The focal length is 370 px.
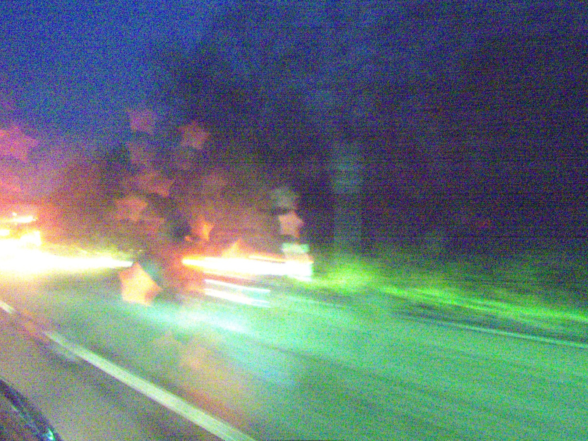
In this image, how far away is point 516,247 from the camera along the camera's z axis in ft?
29.3

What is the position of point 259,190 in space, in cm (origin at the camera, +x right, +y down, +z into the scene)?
(-150, -129, 1630)

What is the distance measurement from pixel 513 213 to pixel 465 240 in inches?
61.3

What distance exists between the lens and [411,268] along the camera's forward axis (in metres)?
10.0

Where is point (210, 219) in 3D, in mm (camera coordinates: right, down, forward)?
(-4087, -38, 18224)

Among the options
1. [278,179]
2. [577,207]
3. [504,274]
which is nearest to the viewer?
[504,274]

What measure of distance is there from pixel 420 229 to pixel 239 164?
9419 mm

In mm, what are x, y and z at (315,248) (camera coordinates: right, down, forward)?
(343, 429, 5832)

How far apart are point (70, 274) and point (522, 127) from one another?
1381 cm

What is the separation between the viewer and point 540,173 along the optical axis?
11.0 meters

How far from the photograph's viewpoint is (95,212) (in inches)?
1222

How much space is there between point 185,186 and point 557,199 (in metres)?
17.3

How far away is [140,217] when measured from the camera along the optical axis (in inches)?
914

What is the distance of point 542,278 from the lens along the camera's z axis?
782cm

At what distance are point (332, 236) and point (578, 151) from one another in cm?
787

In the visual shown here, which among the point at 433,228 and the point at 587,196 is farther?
the point at 433,228

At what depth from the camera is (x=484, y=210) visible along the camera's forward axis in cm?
1102

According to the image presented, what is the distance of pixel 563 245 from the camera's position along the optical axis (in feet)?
26.9

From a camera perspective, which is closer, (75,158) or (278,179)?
(278,179)

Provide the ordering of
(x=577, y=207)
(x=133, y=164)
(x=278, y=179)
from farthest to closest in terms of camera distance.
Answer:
(x=133, y=164) > (x=278, y=179) > (x=577, y=207)

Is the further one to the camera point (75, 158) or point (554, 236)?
point (75, 158)

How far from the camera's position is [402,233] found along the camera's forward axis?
11.5 m

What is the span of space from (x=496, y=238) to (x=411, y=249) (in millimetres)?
2272
